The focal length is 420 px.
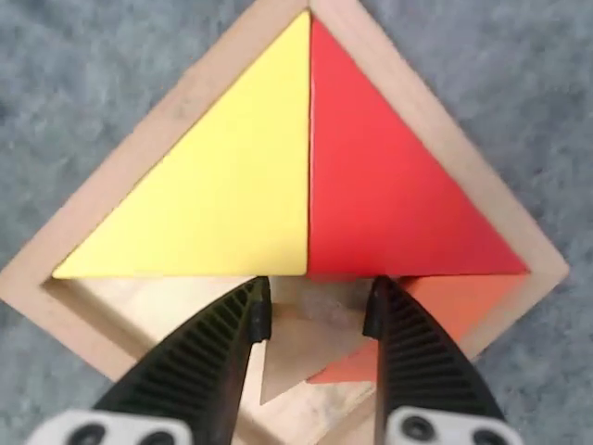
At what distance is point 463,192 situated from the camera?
124mm

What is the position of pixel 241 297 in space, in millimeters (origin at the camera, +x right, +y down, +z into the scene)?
(-18, 21, 116)

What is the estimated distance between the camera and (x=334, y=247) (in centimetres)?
12.3

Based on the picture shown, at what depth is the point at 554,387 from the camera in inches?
6.12

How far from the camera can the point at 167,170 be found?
0.373 ft

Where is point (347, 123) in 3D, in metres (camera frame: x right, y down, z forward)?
(0.012, -0.028, 0.117)

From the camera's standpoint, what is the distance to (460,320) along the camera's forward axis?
13.4cm

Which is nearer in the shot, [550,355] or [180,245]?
[180,245]

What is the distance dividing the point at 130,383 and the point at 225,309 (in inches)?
1.18

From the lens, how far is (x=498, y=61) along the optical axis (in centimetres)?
12.4

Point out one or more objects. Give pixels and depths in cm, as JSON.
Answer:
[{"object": "yellow triangle", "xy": [223, 184], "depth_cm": 11.6}]

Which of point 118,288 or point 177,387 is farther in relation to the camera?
point 118,288

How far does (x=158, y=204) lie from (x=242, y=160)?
0.026 m

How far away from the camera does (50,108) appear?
114 mm

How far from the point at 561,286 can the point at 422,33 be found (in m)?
0.097

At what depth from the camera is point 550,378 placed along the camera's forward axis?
0.506 ft

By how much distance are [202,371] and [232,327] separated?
0.055ft
